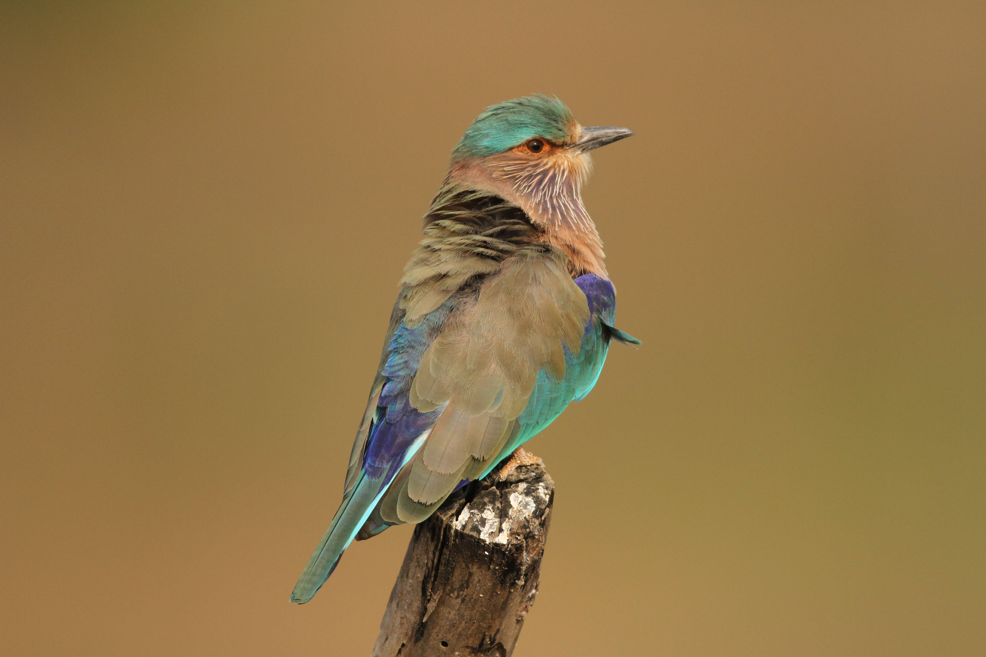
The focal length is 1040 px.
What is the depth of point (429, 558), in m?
0.439
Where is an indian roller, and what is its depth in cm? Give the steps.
Position in the image: (480, 323)
Edge pixels: (299, 603), (571, 114)
Size in the image = √((571 − 299)² + (603 − 114)²) = 560 px
True size ≈ 26.5 cm
Distance from the camera = focal length × true size ÷ size in the image = 1040 × 26.5 ÷ 560 = 49.2 cm
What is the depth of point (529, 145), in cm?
57.0
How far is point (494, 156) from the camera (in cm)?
56.0
